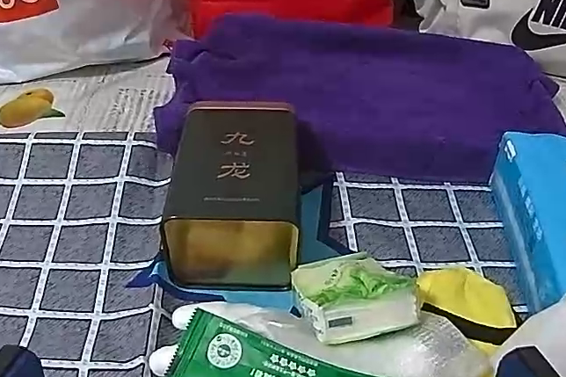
Vertical direction in the photo, the dark tin at 233,193 to the small green tissue pack at 351,308: down.
Horizontal move in the image needed to bring the dark tin at 233,193 to the small green tissue pack at 351,308: right.
